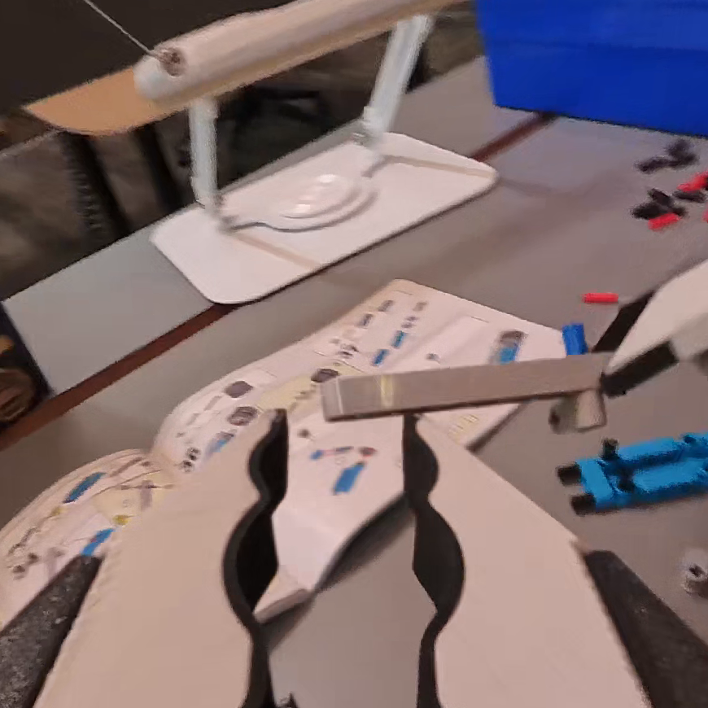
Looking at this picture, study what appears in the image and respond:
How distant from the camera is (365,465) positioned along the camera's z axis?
0.270 meters

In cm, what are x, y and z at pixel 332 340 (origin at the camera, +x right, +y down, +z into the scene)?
(-1.3, -0.1, 36.5)

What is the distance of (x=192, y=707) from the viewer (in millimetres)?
65

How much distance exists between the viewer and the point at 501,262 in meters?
0.404

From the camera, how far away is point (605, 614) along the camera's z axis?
3.10 inches

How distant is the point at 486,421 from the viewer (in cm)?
28.9

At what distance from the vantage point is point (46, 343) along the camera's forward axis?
0.436 meters

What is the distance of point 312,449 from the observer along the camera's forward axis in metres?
0.283

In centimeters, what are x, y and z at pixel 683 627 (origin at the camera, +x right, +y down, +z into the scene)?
(4.1, 3.5, 7.7)

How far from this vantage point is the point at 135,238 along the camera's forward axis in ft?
1.789

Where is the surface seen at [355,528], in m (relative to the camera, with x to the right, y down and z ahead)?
(0.000, 0.070, 0.242)

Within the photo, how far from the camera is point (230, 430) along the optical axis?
301mm
